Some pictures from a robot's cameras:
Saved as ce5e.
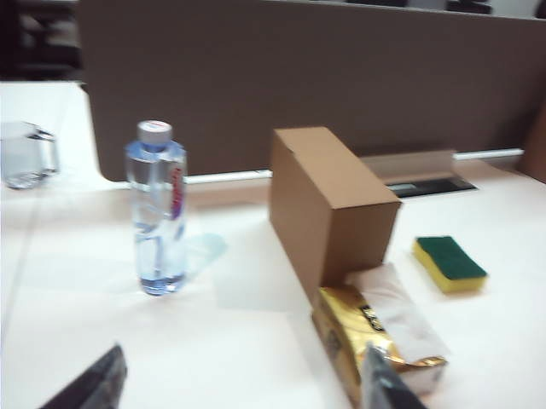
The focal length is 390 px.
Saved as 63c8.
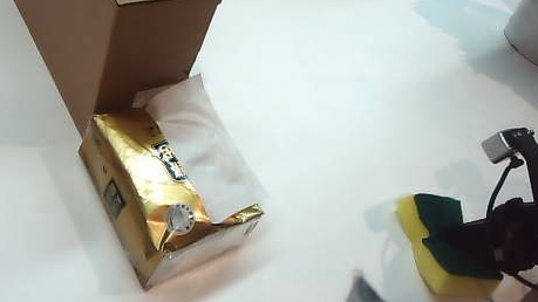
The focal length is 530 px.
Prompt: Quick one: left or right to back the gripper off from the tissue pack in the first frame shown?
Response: left

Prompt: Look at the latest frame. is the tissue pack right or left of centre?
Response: left

